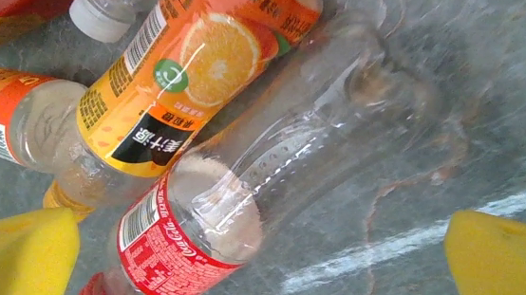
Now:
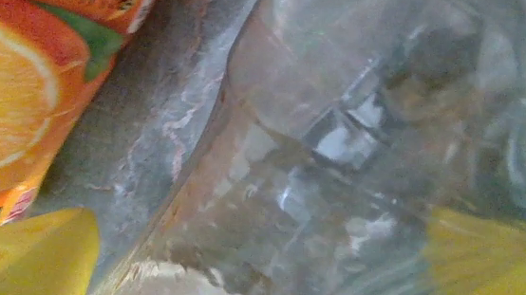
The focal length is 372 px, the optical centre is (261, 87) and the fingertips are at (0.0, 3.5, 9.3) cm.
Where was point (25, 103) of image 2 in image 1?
[240, 75]
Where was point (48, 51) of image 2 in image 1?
[263, 52]
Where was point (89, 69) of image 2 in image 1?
[269, 63]
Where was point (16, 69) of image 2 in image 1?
[246, 58]
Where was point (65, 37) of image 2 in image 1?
[273, 46]
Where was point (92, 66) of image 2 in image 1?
[269, 61]
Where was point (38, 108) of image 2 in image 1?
[242, 78]
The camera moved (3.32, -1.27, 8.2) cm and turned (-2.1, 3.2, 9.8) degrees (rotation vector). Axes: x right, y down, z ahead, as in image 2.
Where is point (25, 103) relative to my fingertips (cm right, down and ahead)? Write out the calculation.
In image 1: (240, 75)
Lens distortion: small
Without the rotation = (240, 75) rotated by (2.1, -3.2, -9.8) degrees = (216, 67)
Parallax in x = 216 - 25 = 191 px
Pixels from centre = 216 - 261 = -45 px
Depth = (focal length * move right - pixels from centre * move ahead) / parallax = (372 * 3.32 - (-45) * 8.2) / 191 = (1235.04 - (-369)) / 191 = 1604.04 / 191 = 8.4 cm
Right of the camera = (x - centre x) * depth / focal length = (25 - 261) * 8.4 / 372 = -5.3 cm
Down from the camera = (y - centre y) * depth / focal length = (103 - 87) * 8.4 / 372 = 0.4 cm
Offset = (right, down, depth) - fingertips = (-5.3, 0.4, 8.4) - (0.0, 3.5, 9.3) = (-5.3, -3.1, -0.9) cm
Would the fingertips close on that exact spot? no
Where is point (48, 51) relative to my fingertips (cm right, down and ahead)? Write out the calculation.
In image 1: (263, 52)
Lens distortion: small
Without the rotation = (263, 52) rotated by (2.1, -3.2, -9.8) degrees = (235, 40)
Parallax in x = 235 - 48 = 187 px
Pixels from centre = 235 - 261 = -26 px
Depth = (focal length * move right - pixels from centre * move ahead) / parallax = (372 * 3.32 - (-26) * 8.2) / 187 = (1235.04 - (-213.2)) / 187 = 1448.24 / 187 = 7.7 cm
Right of the camera = (x - centre x) * depth / focal length = (48 - 261) * 7.7 / 372 = -4.4 cm
Down from the camera = (y - centre y) * depth / focal length = (51 - 87) * 7.7 / 372 = -0.7 cm
Offset = (right, down, depth) - fingertips = (-4.4, -0.7, 7.7) - (0.0, 3.5, 9.3) = (-4.4, -4.2, -1.6) cm
Would the fingertips close on that exact spot? no
